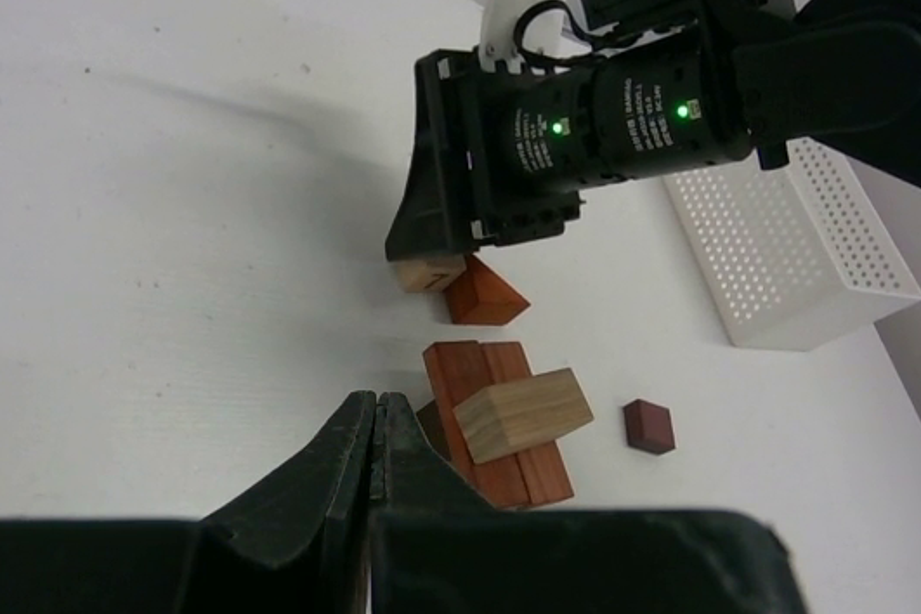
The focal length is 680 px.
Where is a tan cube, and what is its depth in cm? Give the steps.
Position in the image: (514, 417)
Opposite edges: (464, 431), (583, 394)
Apparent size = sqrt((583 - 464)**2 + (431 - 394)**2) = 125 px
Real size ~ 6.2 cm
Distance = focal length * real size / apparent size = 680 * 6.2 / 125 = 33.7 cm
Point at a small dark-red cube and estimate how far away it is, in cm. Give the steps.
Position in the image: (649, 431)
Opposite edges: (646, 400), (652, 454)
Apparent size = sqrt((652 - 646)**2 + (454 - 400)**2) = 54 px
Real size ~ 3.5 cm
Distance = focal length * real size / apparent size = 680 * 3.5 / 54 = 44.1 cm
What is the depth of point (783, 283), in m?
0.521
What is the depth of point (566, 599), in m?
0.031
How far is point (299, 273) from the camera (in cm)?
37.3
